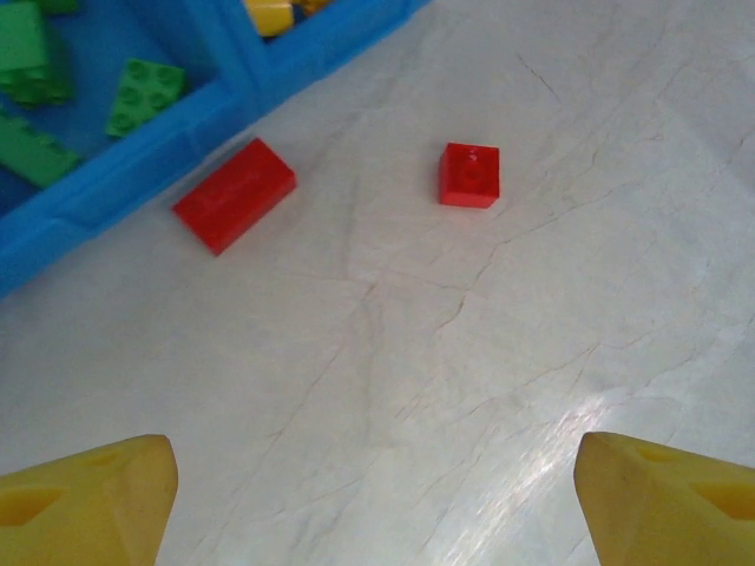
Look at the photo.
Putting the long red lego at column 235, row 195 into the spot the square red lego at column 470, row 176 currently occupies means moving it which way in the image, right or left?
[a] left
[b] right
b
From the camera's view, which side of the gripper, left or right, is opposite the side the square red lego at column 470, row 176 is on?
[a] right
[b] left
b
Should the camera pan left to bring the long red lego at column 235, row 195 to the centre of the shot?
[a] yes
[b] no
a
